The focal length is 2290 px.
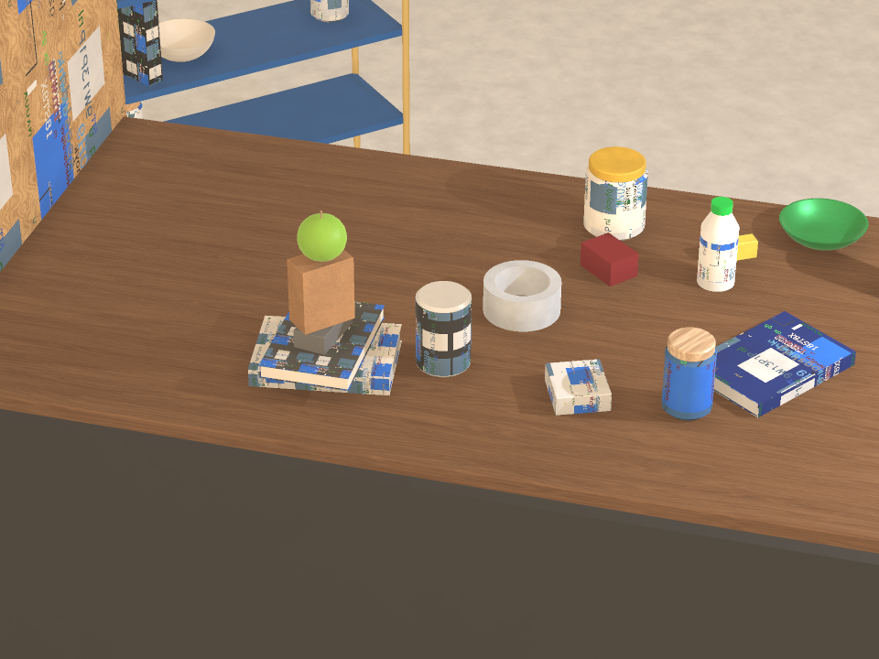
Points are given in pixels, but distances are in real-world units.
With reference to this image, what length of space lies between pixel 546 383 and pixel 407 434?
212 mm

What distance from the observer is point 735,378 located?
300.5cm

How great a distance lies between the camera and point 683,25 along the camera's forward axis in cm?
543.4

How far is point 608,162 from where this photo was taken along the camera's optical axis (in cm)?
329.2

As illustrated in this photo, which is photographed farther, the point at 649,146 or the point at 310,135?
the point at 649,146

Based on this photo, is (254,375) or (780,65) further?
(780,65)

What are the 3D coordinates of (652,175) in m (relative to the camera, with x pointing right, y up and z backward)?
(0.450, 0.326, -4.846)

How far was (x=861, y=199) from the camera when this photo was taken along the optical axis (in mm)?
4763

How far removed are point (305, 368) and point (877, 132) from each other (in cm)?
237.0

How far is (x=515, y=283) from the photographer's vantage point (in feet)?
10.487

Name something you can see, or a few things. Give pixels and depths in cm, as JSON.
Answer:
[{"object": "book", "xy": [327, 365], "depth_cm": 298.2}]

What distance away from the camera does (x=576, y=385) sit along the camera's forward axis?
117.29 inches

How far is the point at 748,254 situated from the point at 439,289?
0.520m

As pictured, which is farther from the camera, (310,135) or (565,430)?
(310,135)

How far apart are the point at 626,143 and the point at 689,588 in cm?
243.8

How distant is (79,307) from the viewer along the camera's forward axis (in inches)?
125.20

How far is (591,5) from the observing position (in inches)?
217.29

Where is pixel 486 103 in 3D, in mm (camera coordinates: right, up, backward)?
(105, 503, -5107)
